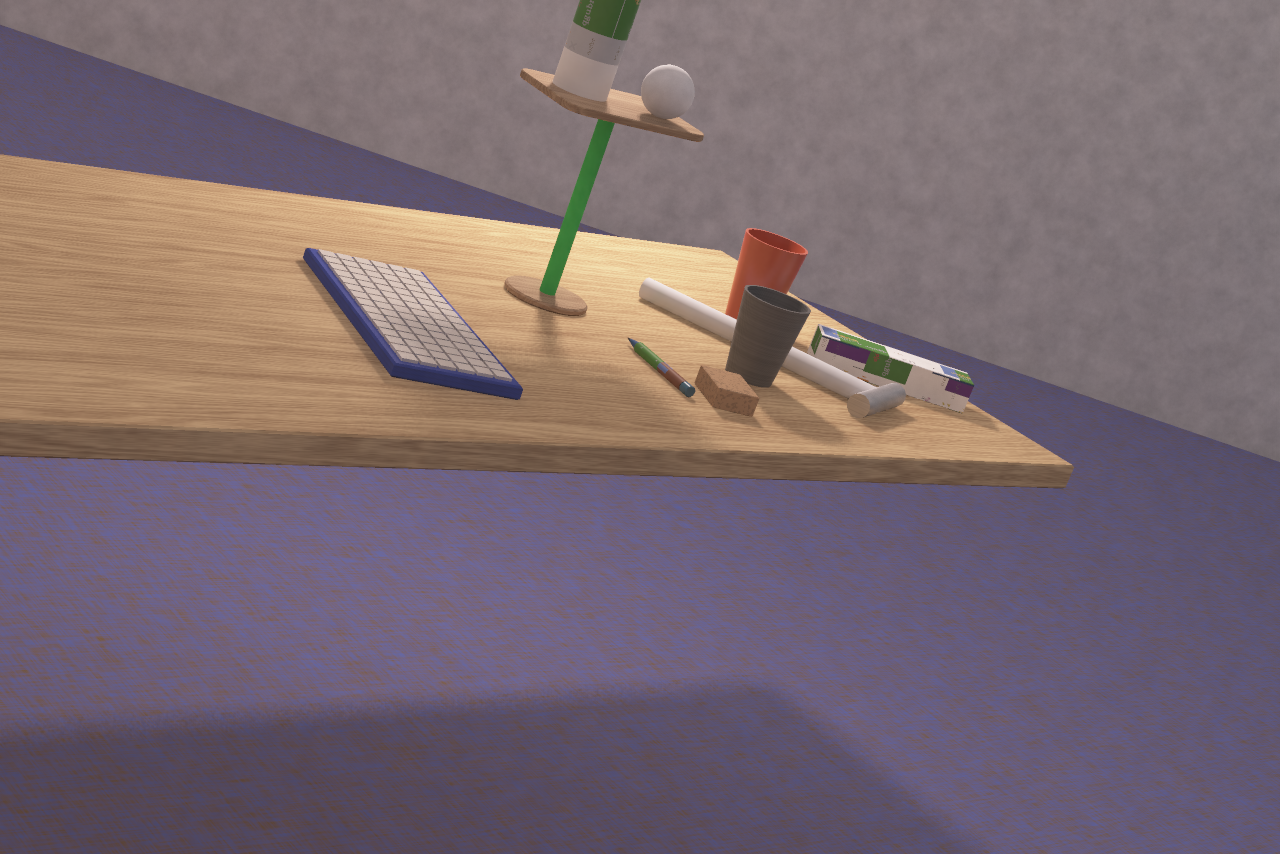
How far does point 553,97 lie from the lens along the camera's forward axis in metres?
2.252

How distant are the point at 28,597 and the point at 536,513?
1043 mm

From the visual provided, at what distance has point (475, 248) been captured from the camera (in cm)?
248.6

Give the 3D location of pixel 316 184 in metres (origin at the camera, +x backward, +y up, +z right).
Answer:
(-5.033, 0.555, -0.740)

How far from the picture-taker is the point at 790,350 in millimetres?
2448

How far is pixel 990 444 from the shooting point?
2.459m

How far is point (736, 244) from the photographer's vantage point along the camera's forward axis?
559.7 centimetres

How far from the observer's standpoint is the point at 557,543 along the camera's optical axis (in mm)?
3465

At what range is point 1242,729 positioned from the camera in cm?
375.0

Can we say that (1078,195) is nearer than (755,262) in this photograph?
No

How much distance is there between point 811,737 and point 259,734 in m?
0.872

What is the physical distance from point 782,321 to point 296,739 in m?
0.783

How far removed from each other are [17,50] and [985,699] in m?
3.004

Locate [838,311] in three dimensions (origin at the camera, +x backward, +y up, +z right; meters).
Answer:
(-5.647, 0.296, 0.509)

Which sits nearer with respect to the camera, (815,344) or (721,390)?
(721,390)

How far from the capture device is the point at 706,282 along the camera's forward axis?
271.6 cm

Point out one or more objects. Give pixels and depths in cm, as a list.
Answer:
- ball (667, 91): 228.9 cm
- box (726, 391): 221.8 cm

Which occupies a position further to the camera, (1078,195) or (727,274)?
(1078,195)
